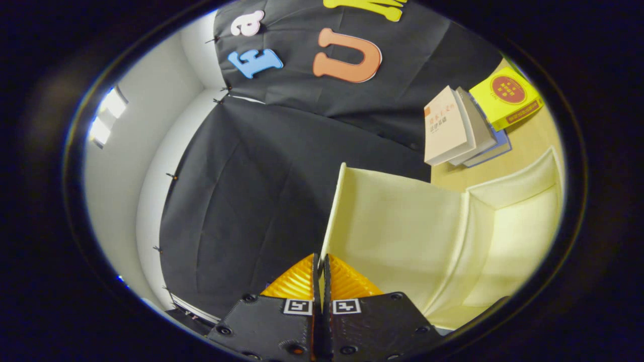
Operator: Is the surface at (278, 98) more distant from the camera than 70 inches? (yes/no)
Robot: No.
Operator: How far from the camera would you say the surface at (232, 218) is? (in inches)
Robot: 30.8 inches.
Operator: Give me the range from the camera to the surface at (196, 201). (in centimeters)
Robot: 77.0 centimeters.
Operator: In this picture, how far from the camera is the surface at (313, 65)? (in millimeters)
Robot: 595 millimeters.
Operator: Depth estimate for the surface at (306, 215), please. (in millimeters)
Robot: 813 millimeters.
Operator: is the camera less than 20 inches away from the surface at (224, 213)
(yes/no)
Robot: No.
